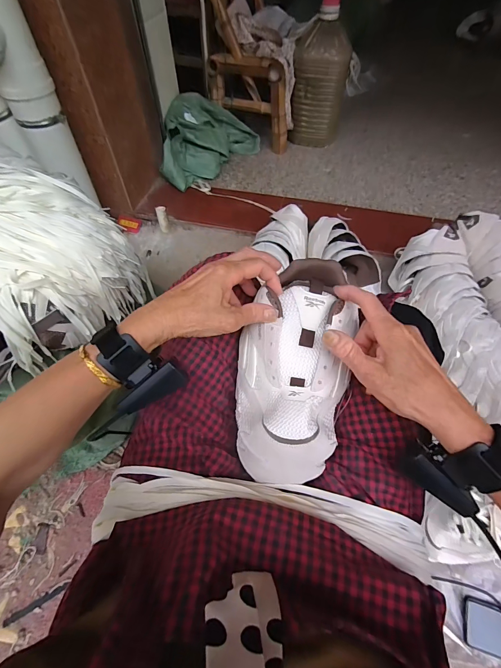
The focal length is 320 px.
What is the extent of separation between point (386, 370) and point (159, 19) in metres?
1.321

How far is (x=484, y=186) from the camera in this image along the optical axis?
3.676 ft

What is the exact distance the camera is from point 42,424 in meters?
0.269

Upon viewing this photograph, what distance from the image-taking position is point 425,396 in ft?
0.879

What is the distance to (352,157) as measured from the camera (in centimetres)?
122.7

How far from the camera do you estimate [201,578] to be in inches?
8.63

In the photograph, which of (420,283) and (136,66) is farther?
(136,66)

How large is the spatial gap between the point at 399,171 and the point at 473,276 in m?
0.596

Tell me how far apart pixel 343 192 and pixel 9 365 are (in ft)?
3.557

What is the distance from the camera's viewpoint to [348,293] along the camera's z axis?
34.3 centimetres

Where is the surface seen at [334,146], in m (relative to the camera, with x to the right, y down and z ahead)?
(0.339, -0.756, 1.282)

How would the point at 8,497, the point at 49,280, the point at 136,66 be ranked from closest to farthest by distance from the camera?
the point at 8,497 → the point at 49,280 → the point at 136,66

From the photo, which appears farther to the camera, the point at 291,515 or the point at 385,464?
the point at 385,464

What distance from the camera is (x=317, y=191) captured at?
43.89 inches

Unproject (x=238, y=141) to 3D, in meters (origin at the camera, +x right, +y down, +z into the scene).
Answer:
(-0.047, -0.748, 1.236)

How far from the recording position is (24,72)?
704 millimetres

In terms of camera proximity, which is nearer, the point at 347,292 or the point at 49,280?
the point at 347,292

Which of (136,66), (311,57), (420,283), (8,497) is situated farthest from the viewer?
(311,57)

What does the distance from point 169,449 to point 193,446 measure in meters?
0.035

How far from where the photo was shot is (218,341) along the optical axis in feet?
1.297

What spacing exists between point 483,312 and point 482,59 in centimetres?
192.0

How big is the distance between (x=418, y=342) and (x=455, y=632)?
0.630 m

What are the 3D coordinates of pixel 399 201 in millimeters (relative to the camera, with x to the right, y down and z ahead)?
(508, -450, 1081)
